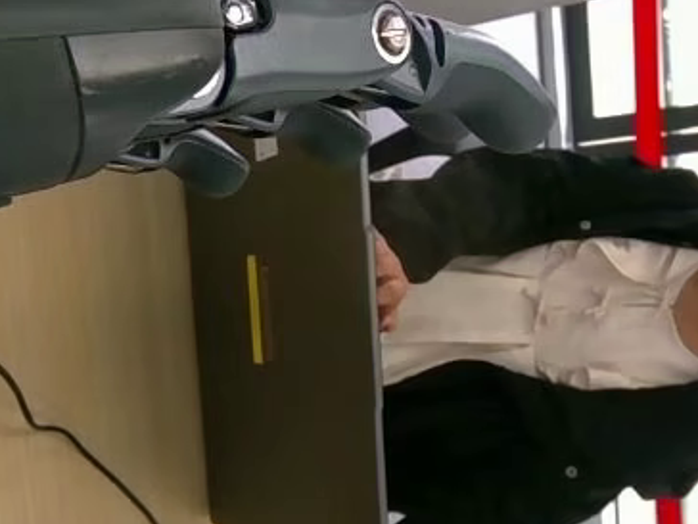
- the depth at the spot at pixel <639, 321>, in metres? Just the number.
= 0.883
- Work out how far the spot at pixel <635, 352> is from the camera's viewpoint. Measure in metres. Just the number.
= 0.881
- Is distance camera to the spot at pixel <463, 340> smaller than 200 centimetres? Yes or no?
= yes
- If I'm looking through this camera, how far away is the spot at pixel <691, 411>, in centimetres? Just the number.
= 87.0
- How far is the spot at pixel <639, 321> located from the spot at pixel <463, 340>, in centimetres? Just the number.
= 19.2
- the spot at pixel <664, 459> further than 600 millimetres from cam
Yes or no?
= yes
